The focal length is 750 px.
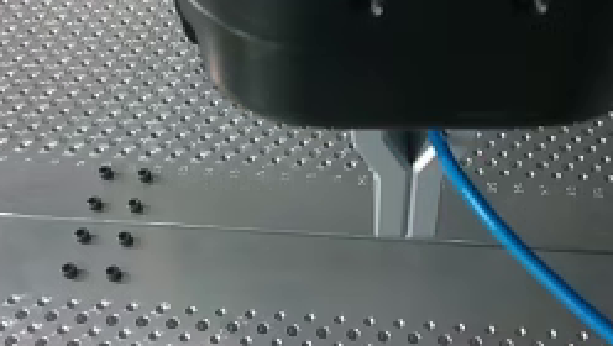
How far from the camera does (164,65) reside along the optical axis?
670 millimetres

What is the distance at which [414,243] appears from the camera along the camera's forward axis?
1.753 feet

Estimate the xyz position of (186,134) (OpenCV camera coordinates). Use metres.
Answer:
(-0.097, -0.031, 0.614)

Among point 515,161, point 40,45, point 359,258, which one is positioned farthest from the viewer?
point 40,45

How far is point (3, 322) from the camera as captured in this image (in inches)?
19.87

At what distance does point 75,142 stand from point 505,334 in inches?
14.30

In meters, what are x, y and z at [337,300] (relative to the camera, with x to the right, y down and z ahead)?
(0.021, 0.086, 0.507)

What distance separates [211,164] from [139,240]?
0.085m

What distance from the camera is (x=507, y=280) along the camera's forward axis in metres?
0.513

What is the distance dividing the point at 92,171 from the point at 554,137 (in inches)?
14.45

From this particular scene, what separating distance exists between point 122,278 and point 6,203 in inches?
4.60

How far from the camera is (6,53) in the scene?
0.685 m

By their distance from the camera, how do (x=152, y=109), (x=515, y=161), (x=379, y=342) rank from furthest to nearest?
(x=152, y=109), (x=515, y=161), (x=379, y=342)

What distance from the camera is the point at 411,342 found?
483 mm

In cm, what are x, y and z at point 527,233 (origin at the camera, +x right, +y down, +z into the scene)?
(16.1, 4.4, 54.0)

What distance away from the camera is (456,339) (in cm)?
48.3

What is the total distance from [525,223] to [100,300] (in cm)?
30.5

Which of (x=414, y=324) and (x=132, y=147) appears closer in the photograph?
(x=414, y=324)

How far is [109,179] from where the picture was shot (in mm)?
584

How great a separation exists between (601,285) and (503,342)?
87mm

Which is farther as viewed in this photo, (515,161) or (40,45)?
(40,45)

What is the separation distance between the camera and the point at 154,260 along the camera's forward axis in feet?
1.748

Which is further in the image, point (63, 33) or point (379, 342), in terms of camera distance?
point (63, 33)
